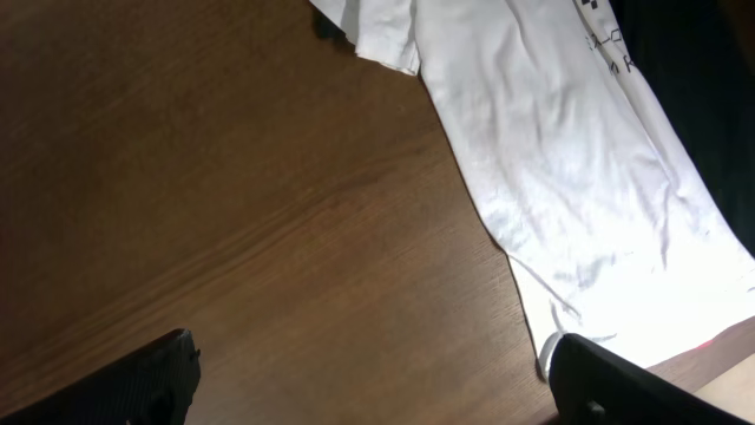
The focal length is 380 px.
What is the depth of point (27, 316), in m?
0.346
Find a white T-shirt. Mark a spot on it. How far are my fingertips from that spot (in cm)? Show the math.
Where the fingertips would meet: pixel (373, 351), depth: about 9.5 cm
White T-shirt: pixel (632, 265), depth: about 38.1 cm
Ahead = object depth - fingertip depth = 38.1 - 9.5 = 28.6 cm
Right of the fingertips: about 26.0 cm
Down from the fingertips: about 1.9 cm
Distance = sqrt(ahead^2 + right^2 + down^2) = sqrt(28.6^2 + 26.0^2 + 1.9^2) = 38.7 cm
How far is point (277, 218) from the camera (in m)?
0.356
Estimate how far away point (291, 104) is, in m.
0.348
